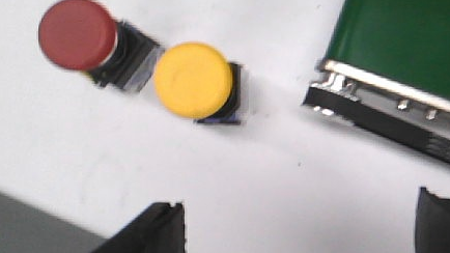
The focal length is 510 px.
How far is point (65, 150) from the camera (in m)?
0.322
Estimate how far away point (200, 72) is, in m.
0.243
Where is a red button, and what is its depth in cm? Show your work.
Location: (77, 29)
Endpoints: (38, 33), (115, 33)
Size in pixels = 115 - 38 = 77 px
True size ≈ 3.8 cm
Distance from the camera = focal length × true size / size in pixels = 510 × 3.8 / 77 = 25.2 cm
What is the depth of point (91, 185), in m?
0.318
